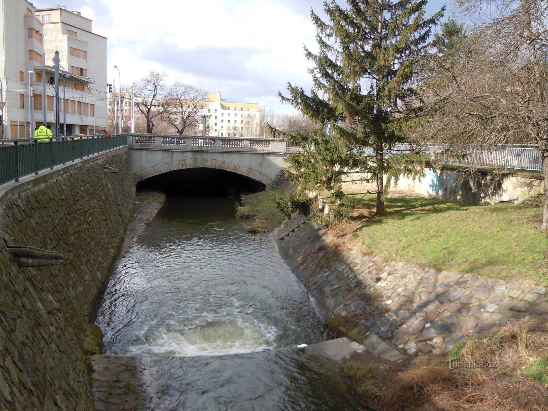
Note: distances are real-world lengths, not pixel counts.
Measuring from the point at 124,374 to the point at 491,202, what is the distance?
13522mm

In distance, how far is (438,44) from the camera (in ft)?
42.6

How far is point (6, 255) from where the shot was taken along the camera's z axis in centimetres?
593

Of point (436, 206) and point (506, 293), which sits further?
point (436, 206)

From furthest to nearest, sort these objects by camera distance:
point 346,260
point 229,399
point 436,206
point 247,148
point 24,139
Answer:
point 247,148 → point 436,206 → point 346,260 → point 24,139 → point 229,399

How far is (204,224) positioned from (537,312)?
17.3 m

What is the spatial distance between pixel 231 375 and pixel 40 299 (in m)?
3.74

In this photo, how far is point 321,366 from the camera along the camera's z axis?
27.7ft

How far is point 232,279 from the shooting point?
13695mm

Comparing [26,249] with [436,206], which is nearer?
[26,249]

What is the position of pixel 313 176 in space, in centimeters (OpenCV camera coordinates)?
(134, -99, 1388)

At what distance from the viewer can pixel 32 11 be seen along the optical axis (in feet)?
142

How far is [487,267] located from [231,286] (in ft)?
24.2

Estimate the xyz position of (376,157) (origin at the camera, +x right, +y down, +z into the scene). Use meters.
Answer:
(3.57, -1.66, 14.17)

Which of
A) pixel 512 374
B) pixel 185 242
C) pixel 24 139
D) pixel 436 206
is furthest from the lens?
pixel 185 242

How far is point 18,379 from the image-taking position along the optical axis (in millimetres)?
4707

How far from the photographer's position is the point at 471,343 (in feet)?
23.3

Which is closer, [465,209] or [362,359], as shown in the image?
[362,359]

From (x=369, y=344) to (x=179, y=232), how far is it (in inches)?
524

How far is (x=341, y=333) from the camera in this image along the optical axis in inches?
390

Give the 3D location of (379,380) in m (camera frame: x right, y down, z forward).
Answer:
(1.94, 3.23, 7.51)

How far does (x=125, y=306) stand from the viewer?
11273 mm

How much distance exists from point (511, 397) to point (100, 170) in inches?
635
